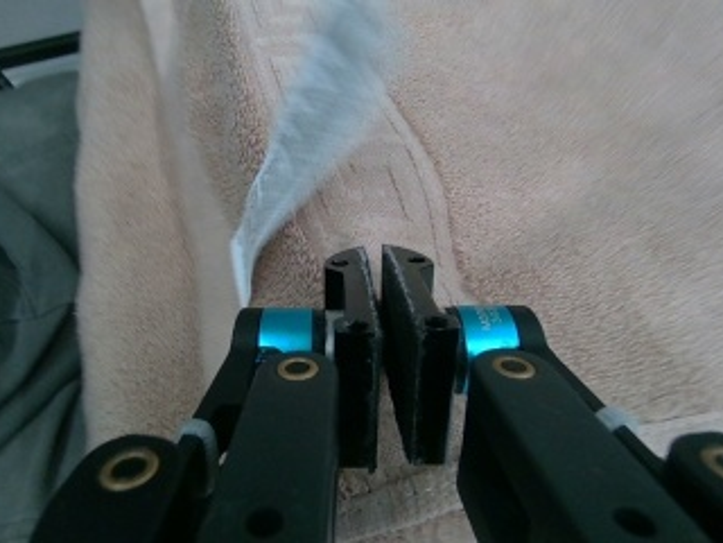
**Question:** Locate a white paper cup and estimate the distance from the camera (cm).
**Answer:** Not in the image

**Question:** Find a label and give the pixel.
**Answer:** (308, 125)

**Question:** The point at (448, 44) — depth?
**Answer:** About 24.9 cm

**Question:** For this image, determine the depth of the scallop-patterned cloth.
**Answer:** No scallop-patterned cloth in this image

